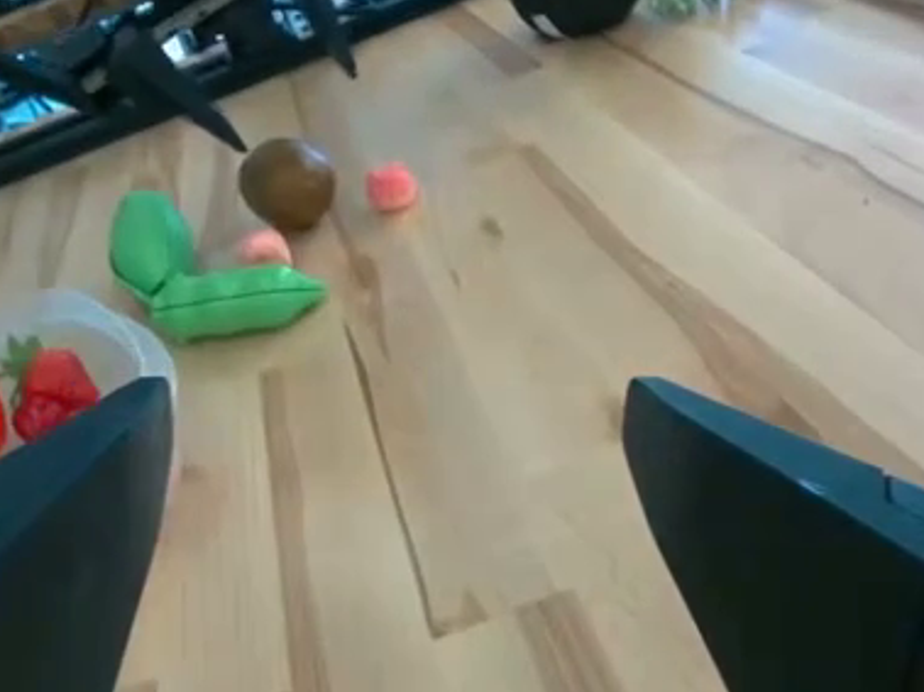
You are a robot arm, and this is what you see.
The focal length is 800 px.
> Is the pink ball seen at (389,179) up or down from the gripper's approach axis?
down
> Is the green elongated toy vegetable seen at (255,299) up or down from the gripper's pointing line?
down
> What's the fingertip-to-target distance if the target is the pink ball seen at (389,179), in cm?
32.7 cm
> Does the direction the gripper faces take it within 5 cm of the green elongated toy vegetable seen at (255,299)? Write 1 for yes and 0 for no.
0
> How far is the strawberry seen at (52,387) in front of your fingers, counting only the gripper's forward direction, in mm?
228 mm
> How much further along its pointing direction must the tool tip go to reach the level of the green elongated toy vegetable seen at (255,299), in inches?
10.0 in
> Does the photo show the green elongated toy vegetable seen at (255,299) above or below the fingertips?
above
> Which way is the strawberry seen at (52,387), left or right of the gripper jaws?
left
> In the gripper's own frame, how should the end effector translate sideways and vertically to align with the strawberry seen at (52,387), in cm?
left: 14.6 cm and down: 11.9 cm
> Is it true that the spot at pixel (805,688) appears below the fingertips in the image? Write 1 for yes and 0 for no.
1
